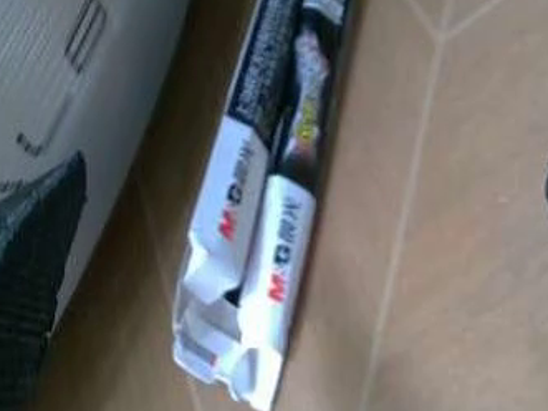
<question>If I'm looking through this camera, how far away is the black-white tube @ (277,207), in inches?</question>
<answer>Close to 8.1 in.</answer>
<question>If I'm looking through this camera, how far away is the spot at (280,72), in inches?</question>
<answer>Close to 8.6 in.</answer>
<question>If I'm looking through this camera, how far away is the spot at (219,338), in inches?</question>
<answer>Close to 7.8 in.</answer>
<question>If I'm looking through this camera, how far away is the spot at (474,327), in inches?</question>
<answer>Close to 7.5 in.</answer>
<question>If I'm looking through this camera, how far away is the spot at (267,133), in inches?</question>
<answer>Close to 8.2 in.</answer>
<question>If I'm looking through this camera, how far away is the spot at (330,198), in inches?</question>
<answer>Close to 8.9 in.</answer>
